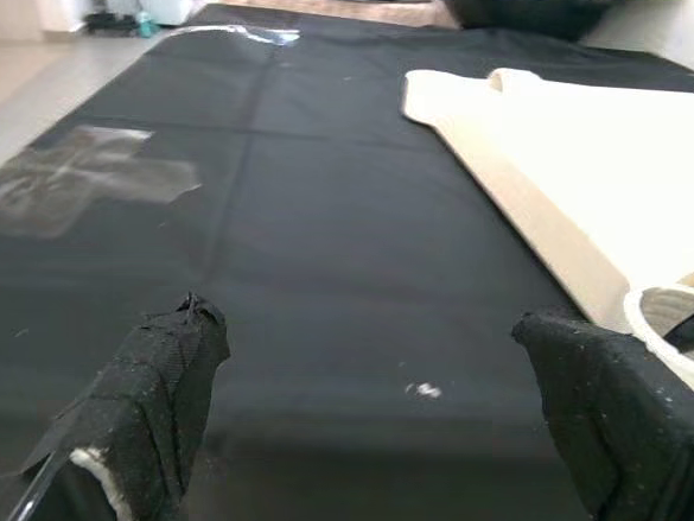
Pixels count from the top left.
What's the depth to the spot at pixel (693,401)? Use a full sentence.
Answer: The spot at pixel (693,401) has a depth from the camera of 0.065 meters.
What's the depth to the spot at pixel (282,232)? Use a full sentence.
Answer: The spot at pixel (282,232) has a depth from the camera of 0.266 meters.
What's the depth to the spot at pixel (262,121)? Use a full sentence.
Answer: The spot at pixel (262,121) has a depth from the camera of 0.391 meters.
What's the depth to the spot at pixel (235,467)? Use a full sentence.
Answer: The spot at pixel (235,467) has a depth from the camera of 0.160 meters.
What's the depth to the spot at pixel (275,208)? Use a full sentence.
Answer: The spot at pixel (275,208) has a depth from the camera of 0.284 meters.
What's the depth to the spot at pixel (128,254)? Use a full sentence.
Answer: The spot at pixel (128,254) has a depth from the camera of 0.229 meters.
